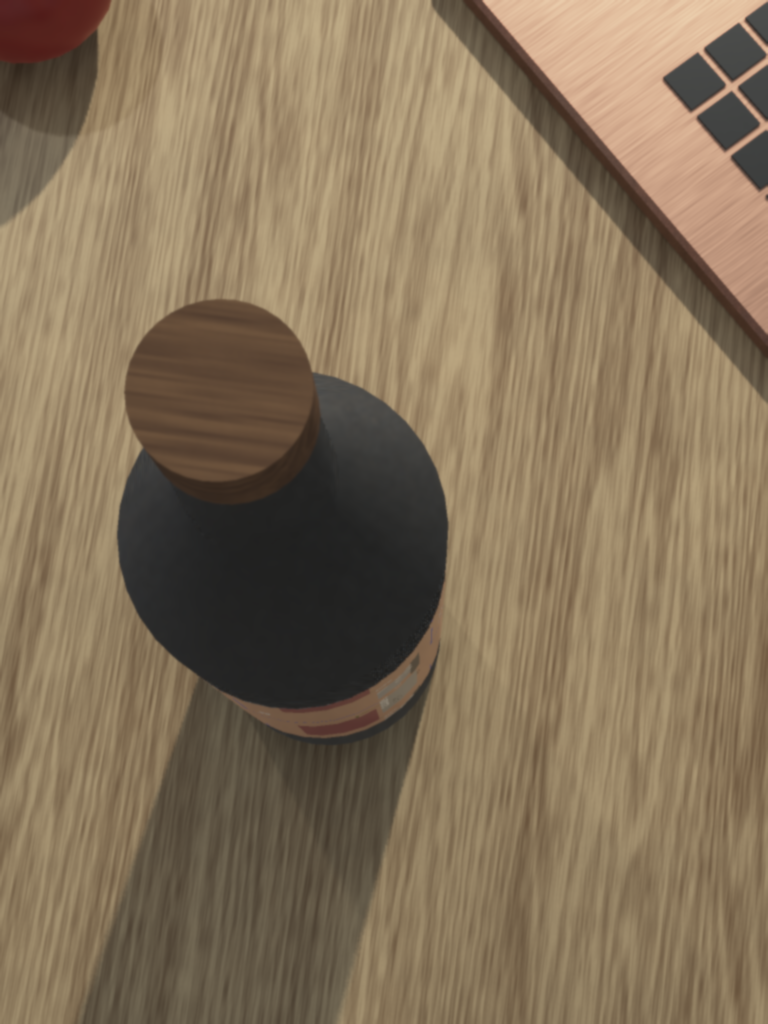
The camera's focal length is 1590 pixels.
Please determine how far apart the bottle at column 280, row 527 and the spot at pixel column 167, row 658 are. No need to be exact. Around 27 cm, point to point.
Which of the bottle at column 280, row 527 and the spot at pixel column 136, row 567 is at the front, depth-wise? The bottle at column 280, row 527 is nearer.
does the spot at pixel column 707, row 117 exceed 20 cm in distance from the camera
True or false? true
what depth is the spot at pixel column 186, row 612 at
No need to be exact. Approximately 34 cm.
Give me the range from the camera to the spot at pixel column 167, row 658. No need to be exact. 55 cm, roughly.
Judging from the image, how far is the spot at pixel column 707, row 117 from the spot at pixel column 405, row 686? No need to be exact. Best guess: 25 cm.
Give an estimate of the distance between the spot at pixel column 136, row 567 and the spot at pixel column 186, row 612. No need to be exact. That's roughly 2 cm.
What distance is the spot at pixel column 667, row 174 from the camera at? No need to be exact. Depth: 56 cm.
